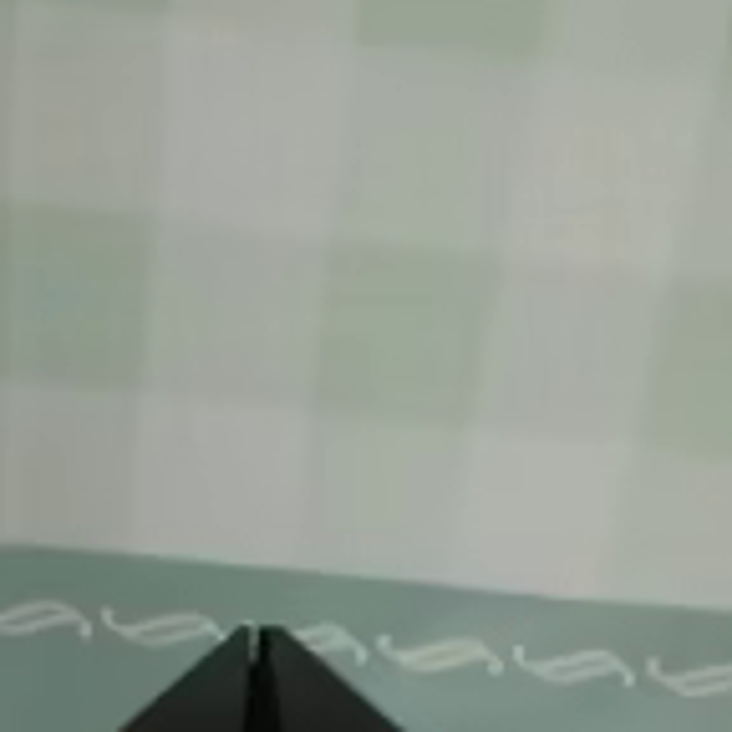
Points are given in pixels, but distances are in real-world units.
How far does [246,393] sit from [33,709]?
0.354ft

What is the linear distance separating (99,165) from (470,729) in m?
0.18

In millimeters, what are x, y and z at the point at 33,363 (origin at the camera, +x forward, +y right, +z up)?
(280, -82, 1)

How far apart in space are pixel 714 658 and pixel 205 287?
0.575 feet

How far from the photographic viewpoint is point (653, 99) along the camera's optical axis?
0.927ft

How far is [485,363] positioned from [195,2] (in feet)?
0.36

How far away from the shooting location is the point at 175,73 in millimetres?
265

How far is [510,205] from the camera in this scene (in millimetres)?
286

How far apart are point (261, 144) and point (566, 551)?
13.4cm

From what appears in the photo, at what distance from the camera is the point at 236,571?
0.30 meters

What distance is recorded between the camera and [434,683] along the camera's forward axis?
1.055 feet

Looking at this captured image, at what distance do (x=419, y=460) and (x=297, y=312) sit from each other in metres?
0.05

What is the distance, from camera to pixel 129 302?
0.917ft

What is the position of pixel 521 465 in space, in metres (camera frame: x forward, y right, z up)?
(0.307, 0.040, -0.026)

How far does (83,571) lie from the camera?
11.75 inches

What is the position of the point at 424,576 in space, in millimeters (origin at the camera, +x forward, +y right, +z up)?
(312, 16, -57)

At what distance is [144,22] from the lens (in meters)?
0.26

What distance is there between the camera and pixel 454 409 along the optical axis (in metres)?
0.30
